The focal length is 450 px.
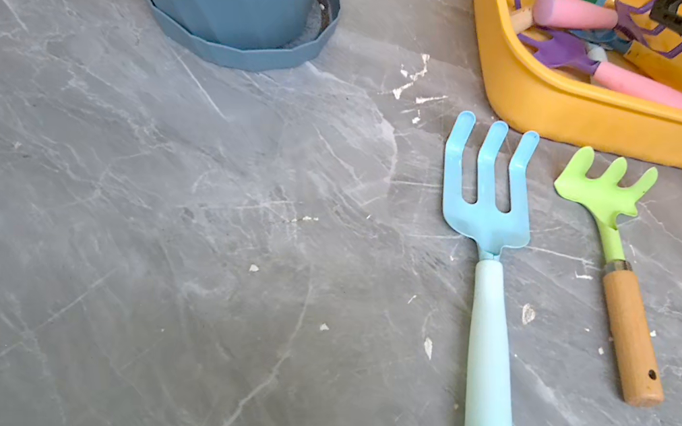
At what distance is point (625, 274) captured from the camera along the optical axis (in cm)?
27.2

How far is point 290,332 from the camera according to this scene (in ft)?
0.825

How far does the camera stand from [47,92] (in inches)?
12.04

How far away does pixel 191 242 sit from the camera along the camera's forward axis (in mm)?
271

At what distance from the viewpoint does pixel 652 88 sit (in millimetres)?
328

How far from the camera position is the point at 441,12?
0.411 m

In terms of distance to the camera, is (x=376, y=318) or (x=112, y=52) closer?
(x=376, y=318)

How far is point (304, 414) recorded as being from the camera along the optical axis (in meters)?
0.232

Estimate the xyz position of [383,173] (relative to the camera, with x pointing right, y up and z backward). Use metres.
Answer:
(0.032, 0.026, -0.312)

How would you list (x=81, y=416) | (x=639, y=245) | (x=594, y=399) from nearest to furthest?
(x=81, y=416) → (x=594, y=399) → (x=639, y=245)

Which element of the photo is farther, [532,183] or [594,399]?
[532,183]

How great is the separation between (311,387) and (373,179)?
0.430 feet

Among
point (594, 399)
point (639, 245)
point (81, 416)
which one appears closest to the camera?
point (81, 416)

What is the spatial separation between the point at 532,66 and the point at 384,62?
124 mm

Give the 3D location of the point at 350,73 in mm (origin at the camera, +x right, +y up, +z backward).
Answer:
(11, 100, -354)

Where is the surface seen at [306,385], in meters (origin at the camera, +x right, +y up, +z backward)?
(-0.015, -0.083, -0.239)

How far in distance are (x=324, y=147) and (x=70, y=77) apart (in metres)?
0.153

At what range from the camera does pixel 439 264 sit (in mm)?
282

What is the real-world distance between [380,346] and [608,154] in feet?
0.857

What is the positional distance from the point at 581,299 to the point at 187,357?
0.787 ft

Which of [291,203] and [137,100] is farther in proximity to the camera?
[137,100]

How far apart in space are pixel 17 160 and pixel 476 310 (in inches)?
10.24

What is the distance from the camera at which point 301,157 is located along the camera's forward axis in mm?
309
